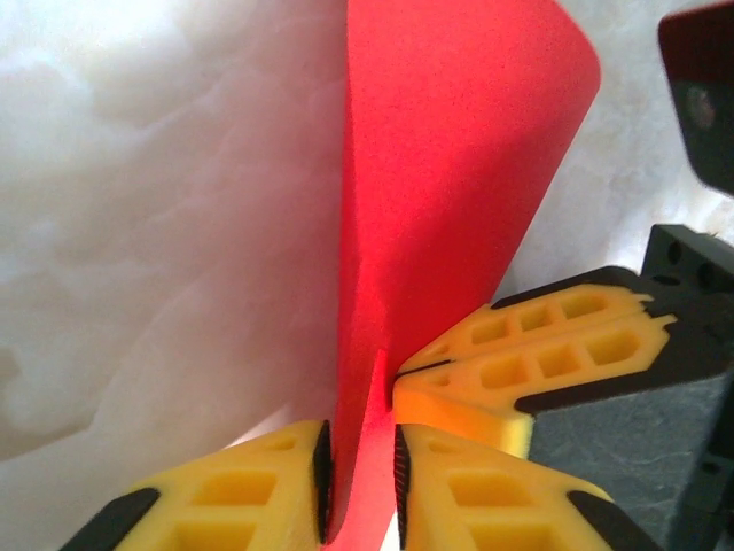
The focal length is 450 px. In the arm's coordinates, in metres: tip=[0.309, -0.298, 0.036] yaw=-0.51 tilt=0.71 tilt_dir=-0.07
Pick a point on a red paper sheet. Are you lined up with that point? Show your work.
Red paper sheet: at (470, 92)
Where the gripper would land, going straight down: (310, 408)
Error right in the image ≈ 0.047 m
Error up in the image ≈ 0.079 m
Image right, in the arm's axes = (cos(yaw), sin(yaw)) = (cos(-0.51), sin(-0.51)) = (0.873, -0.488)
Image up, in the arm's axes = (-sin(yaw), cos(yaw)) = (0.488, 0.873)
Move = error right × image right + error up × image up = 0.047 × (0.873, -0.488) + 0.079 × (0.488, 0.873) = (0.080, 0.046) m
Target = tip + move = (0.309, -0.298) + (0.080, 0.046) = (0.389, -0.252) m
Length of the move = √(0.080² + 0.046²) = 0.092 m
Lined up (within 0.02 m)? 0.092 ≥ 0.02, so no
